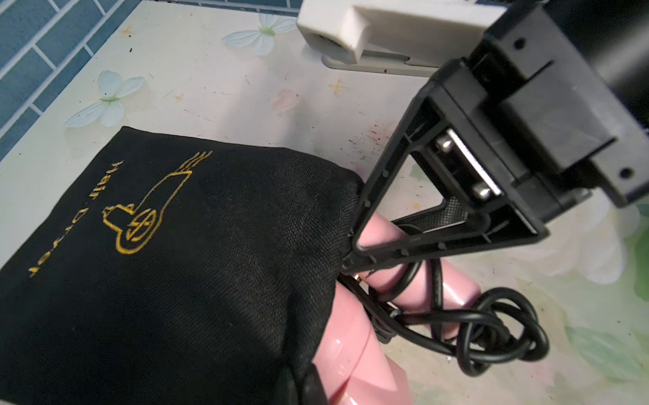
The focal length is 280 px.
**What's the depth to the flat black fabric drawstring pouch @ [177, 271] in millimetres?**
The flat black fabric drawstring pouch @ [177, 271] sits about 114 millimetres away.

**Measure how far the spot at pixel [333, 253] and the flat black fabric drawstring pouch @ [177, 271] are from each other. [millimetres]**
Straight line: 69 millimetres.

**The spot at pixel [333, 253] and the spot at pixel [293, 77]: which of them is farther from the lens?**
The spot at pixel [293, 77] is deeper.

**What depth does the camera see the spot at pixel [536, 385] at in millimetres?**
Its depth is about 213 millimetres.

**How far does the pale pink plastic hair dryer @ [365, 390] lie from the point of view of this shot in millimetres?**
Roughly 94 millimetres from the viewpoint.

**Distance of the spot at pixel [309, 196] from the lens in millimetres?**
It's roughly 115 millimetres from the lens.

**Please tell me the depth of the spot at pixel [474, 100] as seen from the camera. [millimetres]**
Maybe 97 millimetres.

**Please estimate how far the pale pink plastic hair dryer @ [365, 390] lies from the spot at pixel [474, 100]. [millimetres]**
About 98 millimetres, straight-line.

